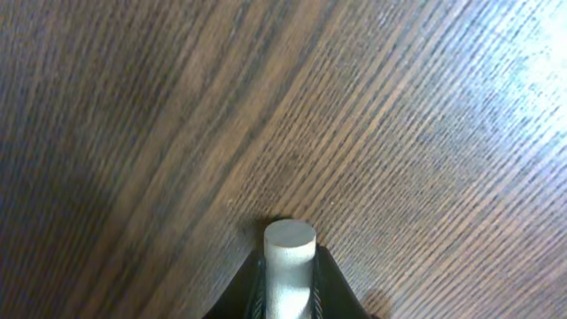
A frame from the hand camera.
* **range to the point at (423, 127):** 8.4 cm
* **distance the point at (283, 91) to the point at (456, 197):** 6.3 cm
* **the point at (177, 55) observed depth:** 8.6 cm
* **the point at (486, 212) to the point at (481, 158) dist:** 1.8 cm
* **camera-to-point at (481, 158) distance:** 8.5 cm
